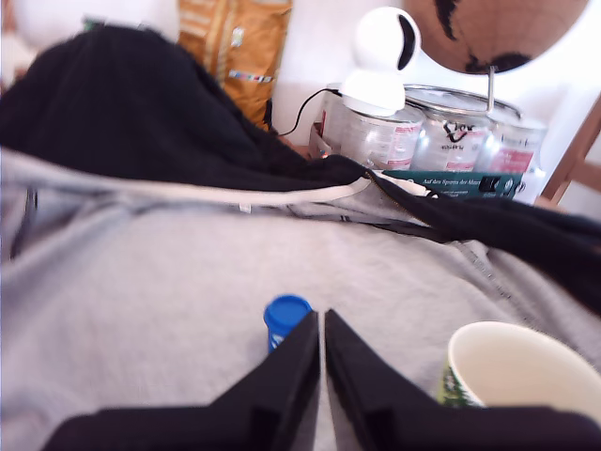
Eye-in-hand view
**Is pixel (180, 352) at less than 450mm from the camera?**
yes

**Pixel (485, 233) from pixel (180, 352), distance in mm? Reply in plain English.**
Going straight from pixel (485, 233) to pixel (180, 352) covers 336mm.

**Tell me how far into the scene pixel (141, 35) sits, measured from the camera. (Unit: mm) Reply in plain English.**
Pixel (141, 35) appears at a camera distance of 479mm.

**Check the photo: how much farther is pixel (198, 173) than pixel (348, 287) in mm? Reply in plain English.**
Measured from the camera, pixel (198, 173) sits behind pixel (348, 287) by 81mm.

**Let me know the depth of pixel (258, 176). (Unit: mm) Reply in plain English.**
The depth at pixel (258, 176) is 492mm.

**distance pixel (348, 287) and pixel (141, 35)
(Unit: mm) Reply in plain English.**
The Euclidean distance from pixel (348, 287) to pixel (141, 35) measures 361mm.

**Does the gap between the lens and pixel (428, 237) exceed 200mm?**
yes

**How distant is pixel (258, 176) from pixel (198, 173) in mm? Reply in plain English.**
The Euclidean distance from pixel (198, 173) to pixel (258, 176) measures 67mm.

